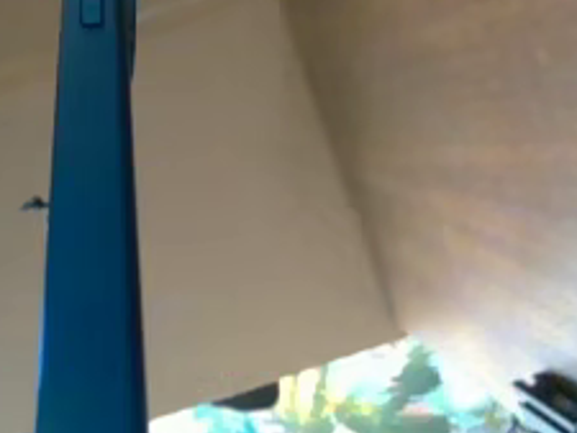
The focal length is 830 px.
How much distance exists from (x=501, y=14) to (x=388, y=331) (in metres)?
0.52

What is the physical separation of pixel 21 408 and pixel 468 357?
441 millimetres

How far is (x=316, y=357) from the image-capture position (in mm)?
894

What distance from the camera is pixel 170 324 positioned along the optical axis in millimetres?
857

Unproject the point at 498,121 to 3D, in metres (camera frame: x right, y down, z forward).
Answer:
(0.110, -0.052, 0.483)

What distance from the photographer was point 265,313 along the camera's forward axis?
0.88m

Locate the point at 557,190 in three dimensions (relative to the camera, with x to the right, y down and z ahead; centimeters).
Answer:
(12.9, -1.4, 45.0)

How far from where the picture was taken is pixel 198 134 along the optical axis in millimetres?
836

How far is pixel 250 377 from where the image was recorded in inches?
34.72

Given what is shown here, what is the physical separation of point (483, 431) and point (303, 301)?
5.978 ft

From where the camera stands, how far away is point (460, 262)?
63.4 centimetres

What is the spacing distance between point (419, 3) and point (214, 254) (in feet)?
1.32

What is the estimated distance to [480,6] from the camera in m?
0.45

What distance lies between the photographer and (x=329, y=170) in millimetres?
869

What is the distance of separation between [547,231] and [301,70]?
41.8cm

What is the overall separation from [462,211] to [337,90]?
0.765 feet

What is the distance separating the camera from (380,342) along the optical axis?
35.54 inches

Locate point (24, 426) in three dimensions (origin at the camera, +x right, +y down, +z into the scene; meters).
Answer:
(-0.273, 0.219, 0.838)
